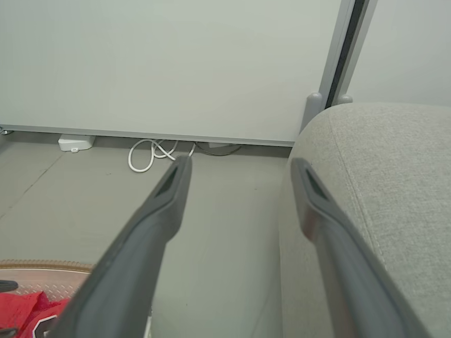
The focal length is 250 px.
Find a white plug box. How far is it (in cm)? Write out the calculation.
Position in the image: (75, 142)
Edge pixels: (58, 142), (92, 144)
Size in the image = √((92 - 58)² + (144 - 142)²) = 34 px
Physical size ≈ 10.1 cm
Depth = focal length × physical size / size in the image = 250 × 10.1 / 34 = 74.3 cm
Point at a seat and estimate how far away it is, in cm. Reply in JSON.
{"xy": [430, 199], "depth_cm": 21.8}
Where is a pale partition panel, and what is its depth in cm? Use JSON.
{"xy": [148, 45], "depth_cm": 60.2}
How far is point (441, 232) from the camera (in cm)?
19.2
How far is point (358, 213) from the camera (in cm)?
23.3
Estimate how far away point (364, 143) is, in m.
0.302
